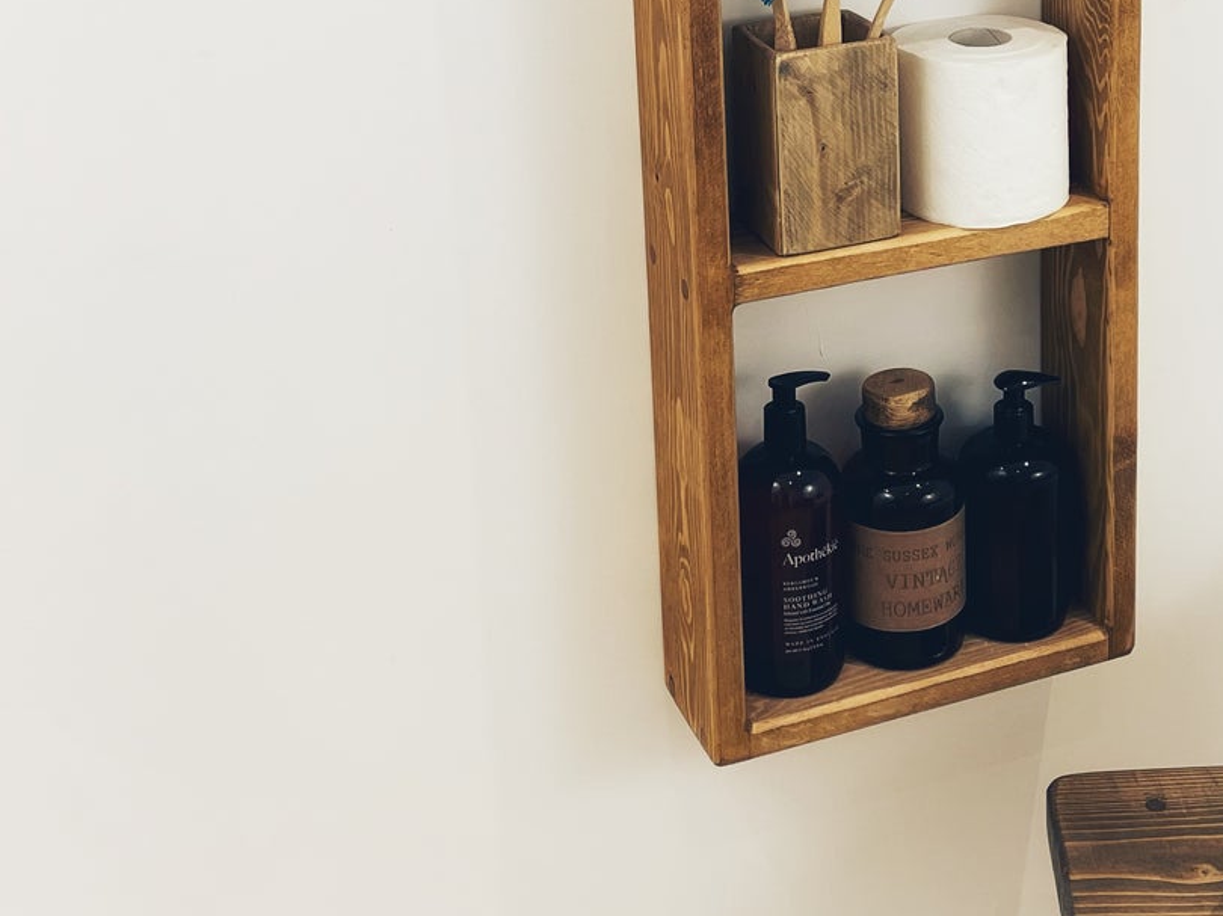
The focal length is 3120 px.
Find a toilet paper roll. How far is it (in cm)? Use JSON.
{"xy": [983, 121], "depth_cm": 184.5}
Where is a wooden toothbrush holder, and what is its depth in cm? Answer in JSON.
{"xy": [816, 136], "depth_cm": 180.9}
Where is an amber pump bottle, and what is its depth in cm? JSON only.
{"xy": [788, 553], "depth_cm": 186.5}
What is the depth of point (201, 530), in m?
1.822
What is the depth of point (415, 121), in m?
1.822
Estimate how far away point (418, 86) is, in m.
1.818
